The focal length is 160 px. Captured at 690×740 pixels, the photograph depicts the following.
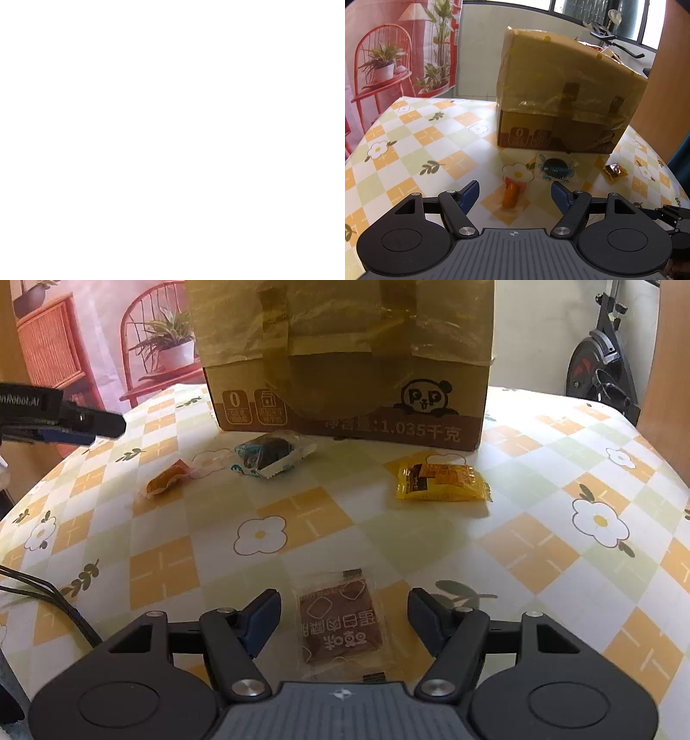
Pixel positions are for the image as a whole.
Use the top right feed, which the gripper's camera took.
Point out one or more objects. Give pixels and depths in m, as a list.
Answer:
- yellow packet (614, 171): 0.295 m
- taped cardboard box (560, 96): 0.247 m

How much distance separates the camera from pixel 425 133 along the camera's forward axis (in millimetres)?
307

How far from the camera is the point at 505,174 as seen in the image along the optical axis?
26.5 centimetres

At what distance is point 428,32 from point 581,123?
1.10 meters

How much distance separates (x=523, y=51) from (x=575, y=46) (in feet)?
0.26

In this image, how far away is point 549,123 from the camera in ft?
0.92

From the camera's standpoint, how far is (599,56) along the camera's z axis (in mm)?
199

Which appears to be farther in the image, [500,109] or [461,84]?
[461,84]

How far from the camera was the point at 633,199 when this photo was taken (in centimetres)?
25.5

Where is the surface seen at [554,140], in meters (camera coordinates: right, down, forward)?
(0.076, -0.012, 0.306)

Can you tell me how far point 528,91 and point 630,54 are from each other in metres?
1.41

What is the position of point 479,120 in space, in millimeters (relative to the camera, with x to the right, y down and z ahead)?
(-86, -61, 377)

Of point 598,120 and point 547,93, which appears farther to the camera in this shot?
point 598,120

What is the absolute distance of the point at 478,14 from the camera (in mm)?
1079

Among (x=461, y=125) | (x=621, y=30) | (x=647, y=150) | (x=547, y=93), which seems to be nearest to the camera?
(x=547, y=93)

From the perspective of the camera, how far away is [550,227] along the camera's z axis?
0.665 feet

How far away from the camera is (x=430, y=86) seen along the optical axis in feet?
3.28

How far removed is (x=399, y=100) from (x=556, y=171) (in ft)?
1.66
